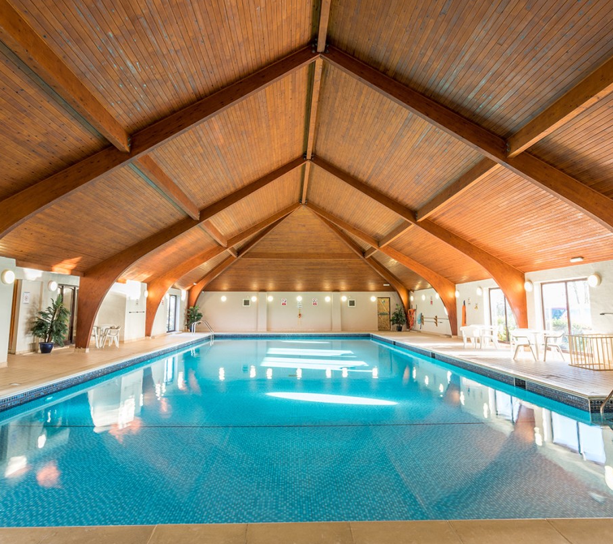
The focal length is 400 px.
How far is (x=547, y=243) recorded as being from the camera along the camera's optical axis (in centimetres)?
796

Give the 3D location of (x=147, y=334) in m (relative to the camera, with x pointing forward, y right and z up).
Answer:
(13.40, -5.38, -2.11)

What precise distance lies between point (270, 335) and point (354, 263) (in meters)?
4.62

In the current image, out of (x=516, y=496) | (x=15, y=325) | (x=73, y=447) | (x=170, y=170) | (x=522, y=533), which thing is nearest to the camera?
(x=522, y=533)

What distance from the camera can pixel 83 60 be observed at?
404 centimetres

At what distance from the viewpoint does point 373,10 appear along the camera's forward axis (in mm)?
4593

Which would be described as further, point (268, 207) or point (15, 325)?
point (268, 207)

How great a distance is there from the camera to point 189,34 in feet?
14.4

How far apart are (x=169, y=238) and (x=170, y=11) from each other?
6.04m

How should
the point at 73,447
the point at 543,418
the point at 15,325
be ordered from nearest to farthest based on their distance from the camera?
the point at 73,447, the point at 543,418, the point at 15,325

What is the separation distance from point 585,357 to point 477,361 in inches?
72.6

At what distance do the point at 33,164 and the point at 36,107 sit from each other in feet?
3.82

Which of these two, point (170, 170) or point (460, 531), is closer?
point (460, 531)

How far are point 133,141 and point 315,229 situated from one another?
9447 millimetres

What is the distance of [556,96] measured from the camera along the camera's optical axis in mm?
4660

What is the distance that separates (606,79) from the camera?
13.0 ft

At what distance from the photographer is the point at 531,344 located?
8674mm

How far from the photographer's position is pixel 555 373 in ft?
21.7

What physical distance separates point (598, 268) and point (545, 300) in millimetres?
1999

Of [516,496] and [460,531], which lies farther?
[516,496]

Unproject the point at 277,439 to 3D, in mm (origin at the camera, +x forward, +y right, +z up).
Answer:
(4066, -297, -1704)

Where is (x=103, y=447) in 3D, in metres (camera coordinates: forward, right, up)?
(3.79, -1.93, -1.67)

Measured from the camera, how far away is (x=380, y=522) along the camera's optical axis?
7.20 feet
